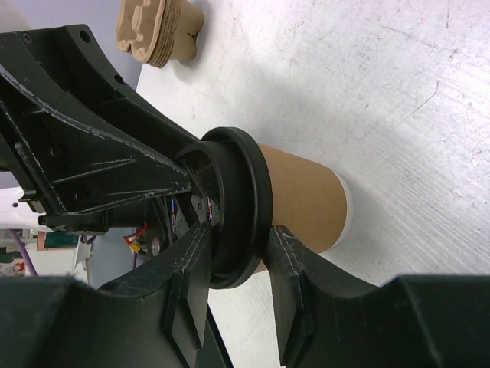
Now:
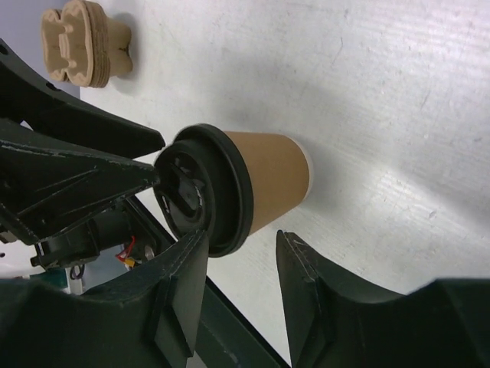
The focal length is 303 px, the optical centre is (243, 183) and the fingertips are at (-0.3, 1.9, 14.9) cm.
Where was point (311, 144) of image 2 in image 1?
[360, 194]
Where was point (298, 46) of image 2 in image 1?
[380, 78]
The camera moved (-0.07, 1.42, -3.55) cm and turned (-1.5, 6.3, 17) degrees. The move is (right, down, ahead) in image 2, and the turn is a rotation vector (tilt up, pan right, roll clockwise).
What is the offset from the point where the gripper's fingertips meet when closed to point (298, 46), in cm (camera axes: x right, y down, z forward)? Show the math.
Match in image 1: (380, 78)
Lens distortion: small
Without the rotation = (380, 78) rotated by (1.5, -6.3, -17) degrees = (307, 43)
Shift in x = 307 - 298 = 9 px, too small to triangulate
Depth by eye: about 23.5 cm
Right of the camera: about 4.4 cm
Down from the camera: about -10.7 cm
Offset = (right, down, depth) - fingertips = (4.4, -10.7, 23.5) - (-0.3, 1.9, 14.9) = (4.7, -12.6, 8.6) cm
If I closed now, would that point be between the fingertips? no
